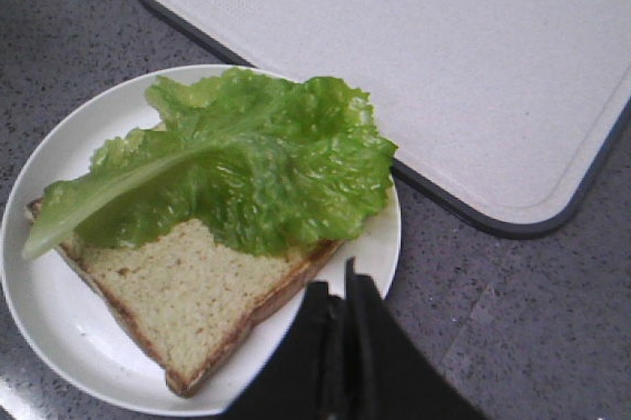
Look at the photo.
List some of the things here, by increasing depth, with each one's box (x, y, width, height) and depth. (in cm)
- bread slice: [58, 220, 284, 177], 23.3 cm
- green lettuce leaf: [23, 68, 373, 191], 23.9 cm

